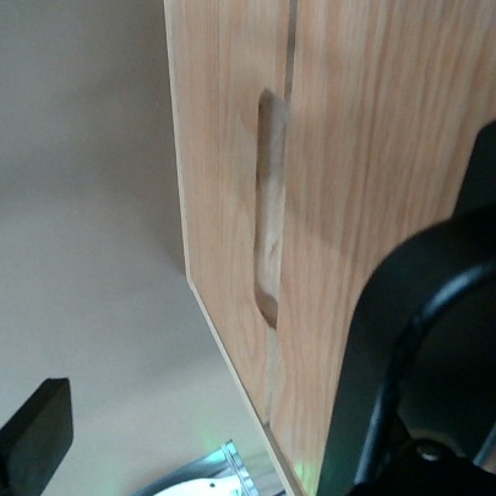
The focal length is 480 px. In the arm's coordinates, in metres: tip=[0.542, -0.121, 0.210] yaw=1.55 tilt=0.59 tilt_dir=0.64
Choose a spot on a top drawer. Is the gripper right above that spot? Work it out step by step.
Top drawer: pixel (435, 67)
Spot straight below the gripper: (102, 122)
Gap right in the picture ~ 0.051 m
Gap up in the picture ~ 0.102 m
Picture right, in the arm's axes = (cos(yaw), sin(yaw)) = (cos(1.55), sin(1.55)) = (0.021, 1.000)
Picture up, in the arm's axes = (-sin(yaw), cos(yaw)) = (-1.000, 0.021)
Move = gap right * picture right + gap up * picture up = 0.051 * (0.021, 1.000) + 0.102 * (-1.000, 0.021) = (-0.101, 0.053) m
New position = tip + move = (0.542, -0.121) + (-0.101, 0.053) = (0.441, -0.068) m
Length of the move = sqrt((-0.101)**2 + 0.053**2) = 0.114 m
Lined up (within 0.02 m)? 0.114 >= 0.02, so no
